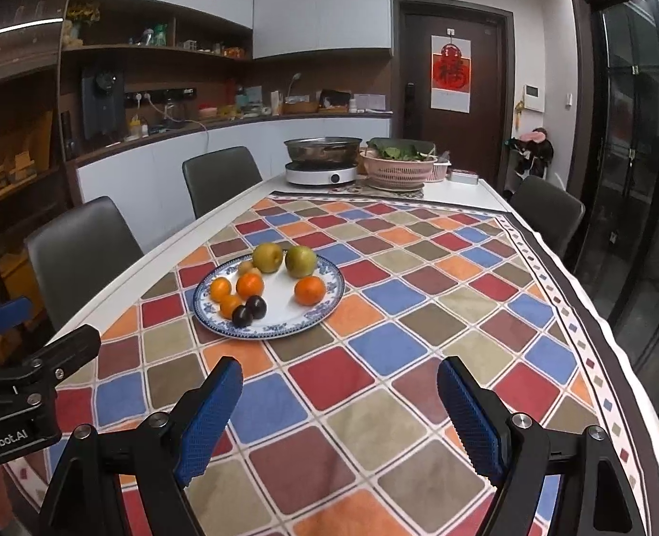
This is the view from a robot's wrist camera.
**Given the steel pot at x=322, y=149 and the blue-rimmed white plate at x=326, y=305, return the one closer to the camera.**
I'd say the blue-rimmed white plate.

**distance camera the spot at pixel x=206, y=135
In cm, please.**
The spot at pixel x=206, y=135 sits about 136.5 cm away.

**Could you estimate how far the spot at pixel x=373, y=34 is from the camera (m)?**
Depth: 1.524 m.

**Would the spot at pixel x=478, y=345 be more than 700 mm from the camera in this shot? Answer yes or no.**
No

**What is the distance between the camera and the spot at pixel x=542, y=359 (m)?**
Looks like 0.282 m.

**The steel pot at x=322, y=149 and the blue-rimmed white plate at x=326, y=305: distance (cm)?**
I get 63.3 cm.

